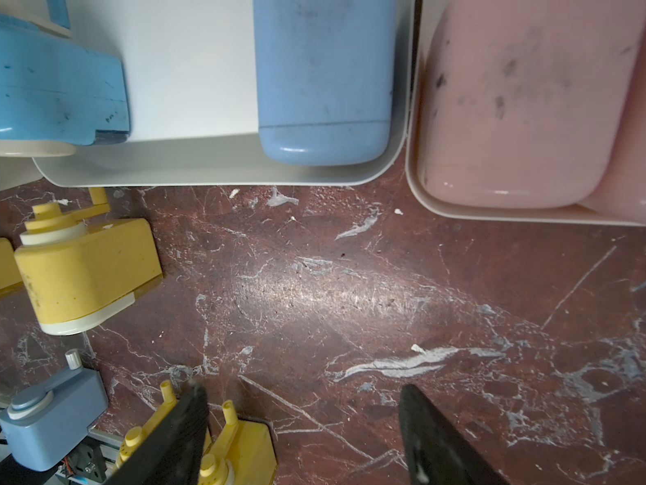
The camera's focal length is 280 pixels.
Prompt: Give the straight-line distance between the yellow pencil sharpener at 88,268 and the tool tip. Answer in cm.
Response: 18.7 cm

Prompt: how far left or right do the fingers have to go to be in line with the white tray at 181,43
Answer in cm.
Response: Left 8.5 cm

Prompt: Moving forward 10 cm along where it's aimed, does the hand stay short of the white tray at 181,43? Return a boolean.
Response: True

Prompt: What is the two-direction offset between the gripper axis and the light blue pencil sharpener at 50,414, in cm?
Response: Left 26.7 cm; down 19.5 cm

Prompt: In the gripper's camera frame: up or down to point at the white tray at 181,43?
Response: Up

